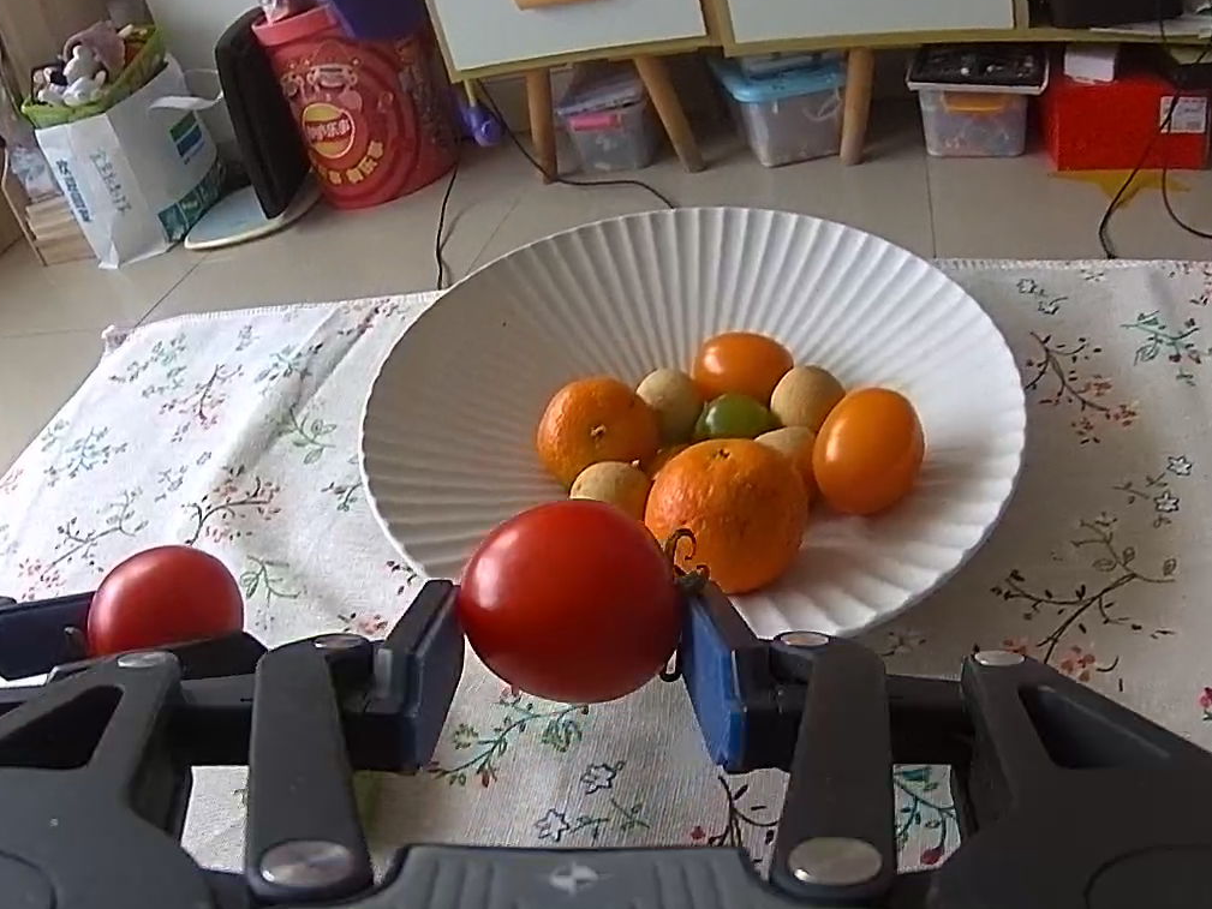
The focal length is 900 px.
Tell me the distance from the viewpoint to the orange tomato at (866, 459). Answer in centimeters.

23.2 centimeters.

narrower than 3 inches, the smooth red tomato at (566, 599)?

Yep.

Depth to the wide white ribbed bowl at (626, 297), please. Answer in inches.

13.4 inches.

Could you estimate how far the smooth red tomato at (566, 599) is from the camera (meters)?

0.127 meters.

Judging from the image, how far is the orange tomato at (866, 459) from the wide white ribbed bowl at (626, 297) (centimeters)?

13.4 centimeters.

